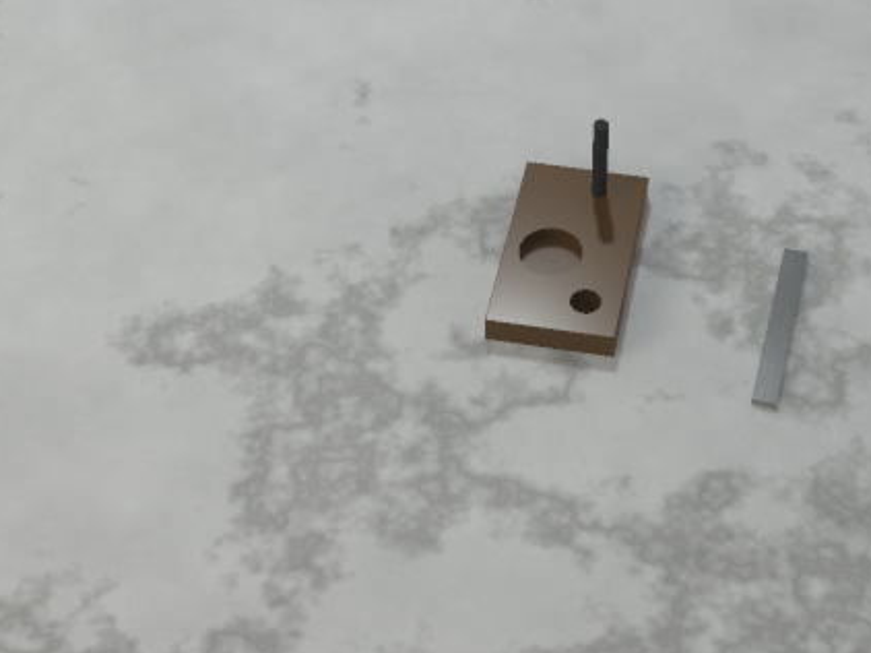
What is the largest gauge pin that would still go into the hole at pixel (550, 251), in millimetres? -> 28
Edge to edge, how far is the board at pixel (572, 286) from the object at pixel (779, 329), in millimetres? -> 62
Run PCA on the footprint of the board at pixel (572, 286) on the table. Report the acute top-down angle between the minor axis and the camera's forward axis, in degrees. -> 78
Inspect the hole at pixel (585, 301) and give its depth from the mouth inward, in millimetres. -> 11
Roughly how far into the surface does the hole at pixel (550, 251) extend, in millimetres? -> 7
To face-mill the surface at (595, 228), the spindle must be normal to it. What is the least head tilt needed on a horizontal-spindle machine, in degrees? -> 90
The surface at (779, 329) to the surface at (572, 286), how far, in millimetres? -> 92
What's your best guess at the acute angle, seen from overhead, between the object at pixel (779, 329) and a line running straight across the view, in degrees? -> 75
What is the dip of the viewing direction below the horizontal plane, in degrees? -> 50
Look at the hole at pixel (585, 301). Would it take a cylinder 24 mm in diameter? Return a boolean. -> false
